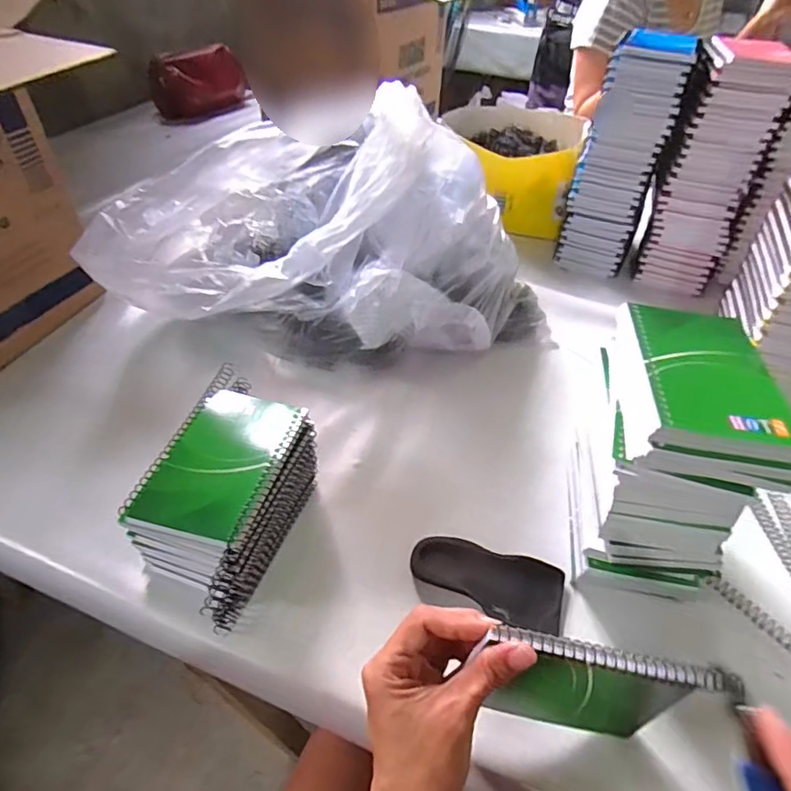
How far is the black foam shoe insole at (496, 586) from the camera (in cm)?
42.8
